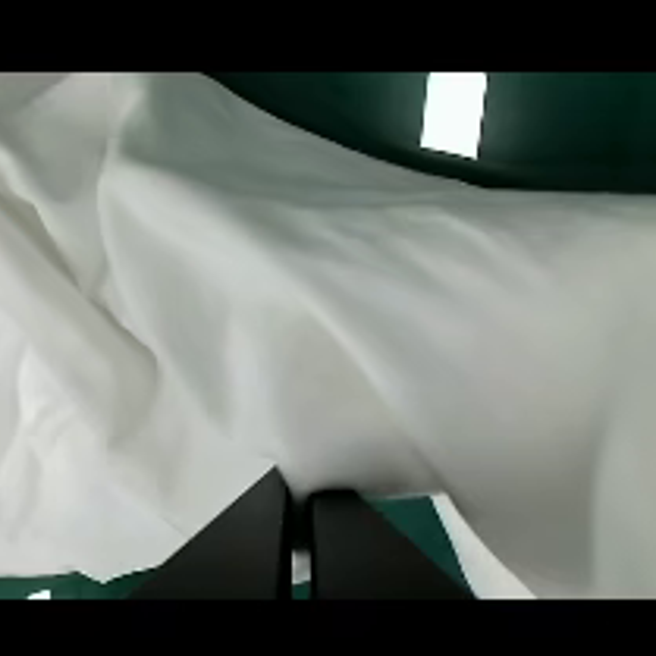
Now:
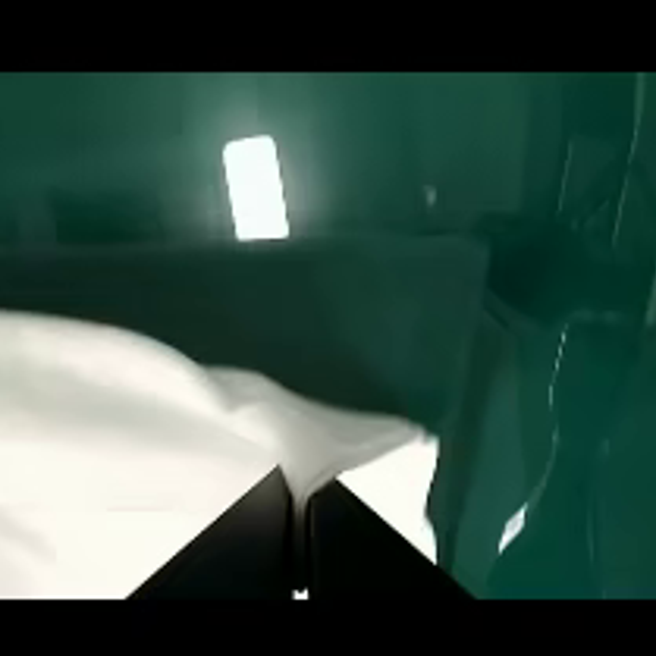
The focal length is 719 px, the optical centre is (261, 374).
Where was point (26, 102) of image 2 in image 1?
out of view
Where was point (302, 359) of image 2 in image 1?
out of view
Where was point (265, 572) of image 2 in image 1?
on the gripper
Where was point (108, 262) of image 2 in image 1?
out of view
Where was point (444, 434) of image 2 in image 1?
out of view
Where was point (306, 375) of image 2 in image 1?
out of view
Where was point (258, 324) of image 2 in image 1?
out of view
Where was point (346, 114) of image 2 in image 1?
out of view
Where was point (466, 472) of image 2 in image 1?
out of view
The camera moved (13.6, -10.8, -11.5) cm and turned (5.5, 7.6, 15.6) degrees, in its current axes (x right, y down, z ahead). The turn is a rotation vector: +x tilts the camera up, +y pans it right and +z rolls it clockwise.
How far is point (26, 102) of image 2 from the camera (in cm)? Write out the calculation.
Same point in image 1: out of view, so can't triangulate
Depth ≈ 26.5 cm
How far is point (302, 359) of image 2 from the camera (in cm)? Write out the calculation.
Same point in image 1: out of view, so can't triangulate
Depth ≈ 25.8 cm
